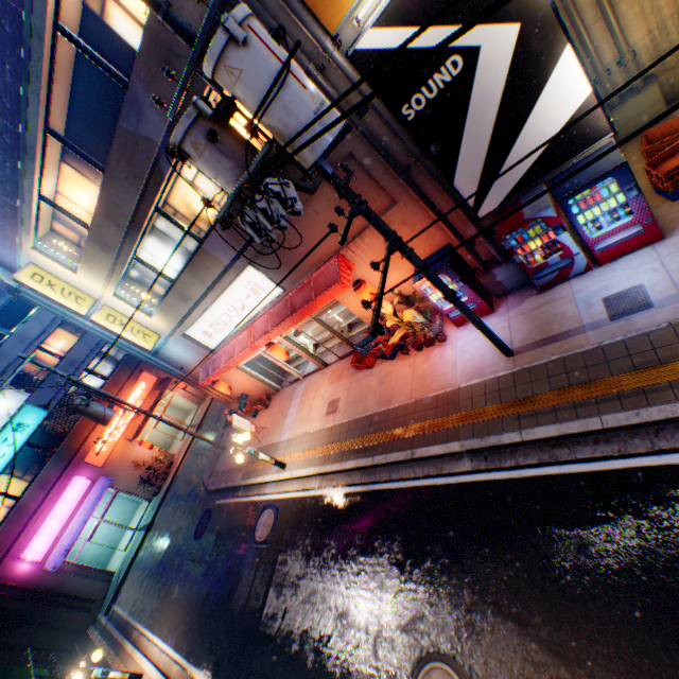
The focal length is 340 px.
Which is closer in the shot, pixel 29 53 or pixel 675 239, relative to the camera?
pixel 675 239

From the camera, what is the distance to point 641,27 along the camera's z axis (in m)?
7.63

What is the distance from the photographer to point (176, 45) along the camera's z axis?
22.0 feet

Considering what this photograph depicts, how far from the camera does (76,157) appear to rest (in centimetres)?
1036

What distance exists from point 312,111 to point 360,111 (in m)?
3.41

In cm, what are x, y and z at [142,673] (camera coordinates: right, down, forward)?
(-717, 1215, 1237)

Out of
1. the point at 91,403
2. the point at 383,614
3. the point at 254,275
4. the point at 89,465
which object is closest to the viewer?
the point at 383,614

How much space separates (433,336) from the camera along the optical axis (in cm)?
1040

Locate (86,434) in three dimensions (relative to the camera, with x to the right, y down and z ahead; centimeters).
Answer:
(-1675, 628, 2247)

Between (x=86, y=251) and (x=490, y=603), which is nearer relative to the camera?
(x=490, y=603)

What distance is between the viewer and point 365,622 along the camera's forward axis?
7.31 m

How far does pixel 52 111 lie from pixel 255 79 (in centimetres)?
850

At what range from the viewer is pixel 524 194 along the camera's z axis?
7.51 metres

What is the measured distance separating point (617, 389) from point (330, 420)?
848cm

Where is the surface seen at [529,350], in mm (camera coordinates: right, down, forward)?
(4312, 252, 7688)

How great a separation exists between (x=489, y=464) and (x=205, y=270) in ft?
33.3

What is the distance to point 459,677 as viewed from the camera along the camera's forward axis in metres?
5.56

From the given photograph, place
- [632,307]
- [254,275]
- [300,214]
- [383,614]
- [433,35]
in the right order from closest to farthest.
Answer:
1. [300,214]
2. [433,35]
3. [632,307]
4. [383,614]
5. [254,275]

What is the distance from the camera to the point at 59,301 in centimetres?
1330

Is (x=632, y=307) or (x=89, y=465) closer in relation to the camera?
(x=632, y=307)

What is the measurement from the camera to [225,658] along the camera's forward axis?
392 inches

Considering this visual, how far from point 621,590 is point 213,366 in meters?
14.6

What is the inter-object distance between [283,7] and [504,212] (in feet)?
19.1
